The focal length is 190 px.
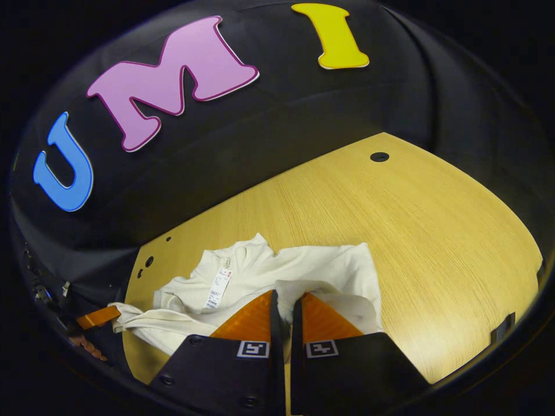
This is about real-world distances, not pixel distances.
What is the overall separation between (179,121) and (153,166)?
15.9 centimetres

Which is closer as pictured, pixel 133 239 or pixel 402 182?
pixel 402 182

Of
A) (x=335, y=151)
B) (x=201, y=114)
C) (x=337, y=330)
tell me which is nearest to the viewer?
(x=337, y=330)

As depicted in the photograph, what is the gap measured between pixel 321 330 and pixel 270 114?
18.91 inches

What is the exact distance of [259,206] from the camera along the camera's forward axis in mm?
510

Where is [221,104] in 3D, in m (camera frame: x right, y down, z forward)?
(-0.128, -0.270, 0.351)

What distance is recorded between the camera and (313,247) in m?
0.323

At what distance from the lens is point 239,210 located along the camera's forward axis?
0.535 meters

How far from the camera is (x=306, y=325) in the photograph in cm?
8.6

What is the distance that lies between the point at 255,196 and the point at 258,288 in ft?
1.071

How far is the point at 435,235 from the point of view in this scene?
23.1cm

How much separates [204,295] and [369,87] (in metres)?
0.760

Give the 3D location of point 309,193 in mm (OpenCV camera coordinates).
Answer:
(80, -43, 467)

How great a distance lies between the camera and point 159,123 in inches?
12.63

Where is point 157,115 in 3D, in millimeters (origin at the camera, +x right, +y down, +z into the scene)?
(-272, -241, 303)

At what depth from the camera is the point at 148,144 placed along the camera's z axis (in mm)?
348

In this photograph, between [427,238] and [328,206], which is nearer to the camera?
[427,238]

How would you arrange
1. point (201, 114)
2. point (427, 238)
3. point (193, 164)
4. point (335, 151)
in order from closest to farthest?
point (427, 238) → point (201, 114) → point (193, 164) → point (335, 151)

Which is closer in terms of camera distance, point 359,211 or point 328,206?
point 359,211

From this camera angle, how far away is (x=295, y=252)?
12.82 inches

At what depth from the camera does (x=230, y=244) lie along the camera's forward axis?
441 mm

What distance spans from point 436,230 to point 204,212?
0.652m

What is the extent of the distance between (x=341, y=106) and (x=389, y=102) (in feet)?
0.673
